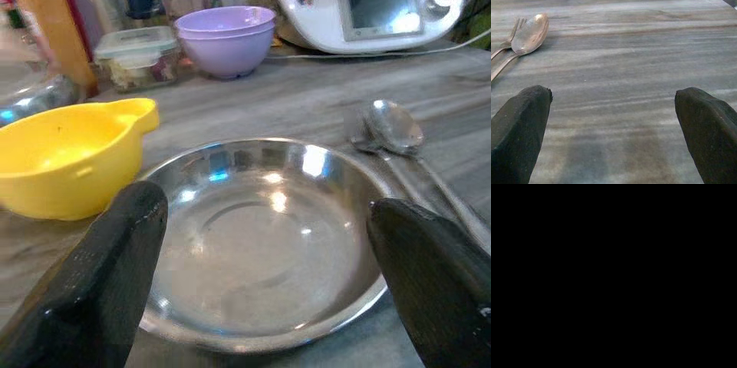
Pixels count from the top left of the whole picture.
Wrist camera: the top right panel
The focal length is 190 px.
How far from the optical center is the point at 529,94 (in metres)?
0.080

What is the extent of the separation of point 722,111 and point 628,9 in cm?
26.2

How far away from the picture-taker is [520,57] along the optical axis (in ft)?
0.616

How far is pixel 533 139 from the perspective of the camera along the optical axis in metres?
0.075

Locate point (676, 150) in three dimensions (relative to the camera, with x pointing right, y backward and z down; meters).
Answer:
(0.037, -0.114, 0.035)

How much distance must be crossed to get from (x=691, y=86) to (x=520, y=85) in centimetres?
14.3

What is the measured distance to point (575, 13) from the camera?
0.282 meters

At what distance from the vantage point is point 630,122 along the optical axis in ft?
0.422

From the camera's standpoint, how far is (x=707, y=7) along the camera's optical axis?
0.302 meters

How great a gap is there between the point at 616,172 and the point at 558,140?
0.041m

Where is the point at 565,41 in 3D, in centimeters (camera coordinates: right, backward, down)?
(-5.7, -21.5, -5.9)

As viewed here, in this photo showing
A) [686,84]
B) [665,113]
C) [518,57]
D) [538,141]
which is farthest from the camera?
[518,57]

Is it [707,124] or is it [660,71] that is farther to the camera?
[660,71]

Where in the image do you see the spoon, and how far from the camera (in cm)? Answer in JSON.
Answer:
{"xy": [529, 32], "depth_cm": 20.5}

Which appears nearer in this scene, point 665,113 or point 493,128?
point 493,128

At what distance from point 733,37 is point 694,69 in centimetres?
9.0

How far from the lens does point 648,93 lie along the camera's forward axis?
0.150 meters

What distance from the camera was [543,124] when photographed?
0.091m
